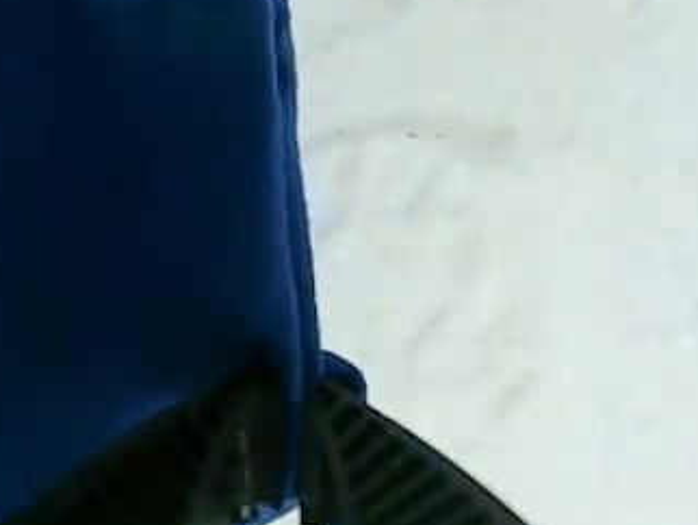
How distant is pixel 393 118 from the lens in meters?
0.257

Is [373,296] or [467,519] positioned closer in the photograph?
[467,519]

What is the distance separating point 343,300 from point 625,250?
80mm

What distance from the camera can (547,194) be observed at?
267 mm

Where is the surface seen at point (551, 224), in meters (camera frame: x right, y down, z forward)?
(0.056, -0.010, 0.269)

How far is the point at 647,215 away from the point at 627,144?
0.021m

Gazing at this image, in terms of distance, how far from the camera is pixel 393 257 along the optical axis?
0.265 m

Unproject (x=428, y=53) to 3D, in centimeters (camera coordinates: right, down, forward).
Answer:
(2.1, -5.4, 25.4)

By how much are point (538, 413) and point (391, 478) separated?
0.175m

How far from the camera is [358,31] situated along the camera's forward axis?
25.1 cm

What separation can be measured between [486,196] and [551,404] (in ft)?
0.210

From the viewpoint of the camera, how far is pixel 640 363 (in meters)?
0.281

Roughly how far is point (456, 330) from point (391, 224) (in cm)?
3.6

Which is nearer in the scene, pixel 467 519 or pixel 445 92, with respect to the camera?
pixel 467 519

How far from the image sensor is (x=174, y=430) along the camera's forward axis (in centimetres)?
12.0

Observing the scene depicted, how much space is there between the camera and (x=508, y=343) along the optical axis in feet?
0.901

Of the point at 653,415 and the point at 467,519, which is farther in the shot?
the point at 653,415

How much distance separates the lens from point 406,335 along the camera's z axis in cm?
27.0

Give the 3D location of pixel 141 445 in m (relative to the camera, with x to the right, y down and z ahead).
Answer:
(-0.025, 0.022, 0.116)

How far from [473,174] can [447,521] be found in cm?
16.8

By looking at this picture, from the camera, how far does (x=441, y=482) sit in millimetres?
111
